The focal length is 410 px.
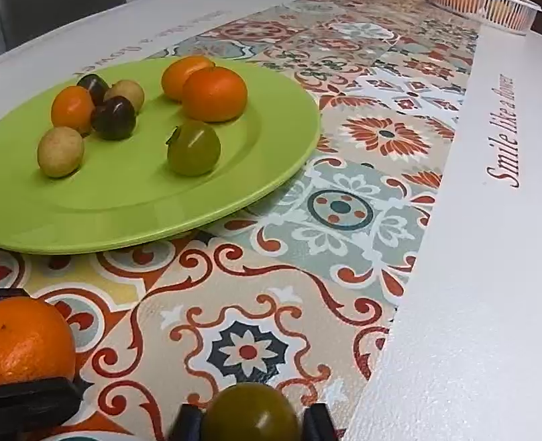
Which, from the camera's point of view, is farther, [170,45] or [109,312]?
[170,45]

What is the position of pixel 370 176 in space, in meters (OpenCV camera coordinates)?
(0.055, -0.025, 0.224)

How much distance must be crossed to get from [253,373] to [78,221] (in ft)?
0.334

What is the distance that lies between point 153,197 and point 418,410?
0.487ft

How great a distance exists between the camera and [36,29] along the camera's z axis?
2.796 ft

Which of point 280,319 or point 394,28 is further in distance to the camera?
point 394,28

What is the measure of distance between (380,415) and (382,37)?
18.05 inches

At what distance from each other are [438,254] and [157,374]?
0.435 ft

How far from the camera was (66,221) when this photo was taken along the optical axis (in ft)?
0.559

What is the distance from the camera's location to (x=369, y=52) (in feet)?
1.320

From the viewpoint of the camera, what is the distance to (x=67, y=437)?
0.110m

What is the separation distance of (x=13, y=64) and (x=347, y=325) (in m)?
0.519

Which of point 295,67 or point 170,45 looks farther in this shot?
point 170,45

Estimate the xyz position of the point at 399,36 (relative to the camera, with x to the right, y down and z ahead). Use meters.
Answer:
(0.159, -0.237, 0.468)

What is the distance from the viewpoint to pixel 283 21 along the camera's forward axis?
0.494 m

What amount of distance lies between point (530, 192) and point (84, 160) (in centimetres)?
27.5

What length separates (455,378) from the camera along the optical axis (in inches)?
5.24

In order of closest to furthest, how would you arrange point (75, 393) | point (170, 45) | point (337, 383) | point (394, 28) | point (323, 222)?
point (75, 393) → point (337, 383) → point (323, 222) → point (170, 45) → point (394, 28)

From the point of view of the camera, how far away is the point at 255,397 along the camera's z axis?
0.337ft

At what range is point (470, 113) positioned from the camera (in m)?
0.310

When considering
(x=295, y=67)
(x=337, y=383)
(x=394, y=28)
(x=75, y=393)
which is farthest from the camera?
(x=394, y=28)

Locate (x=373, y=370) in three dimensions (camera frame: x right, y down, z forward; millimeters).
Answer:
(37, 51, 135)

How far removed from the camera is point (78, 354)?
0.443ft
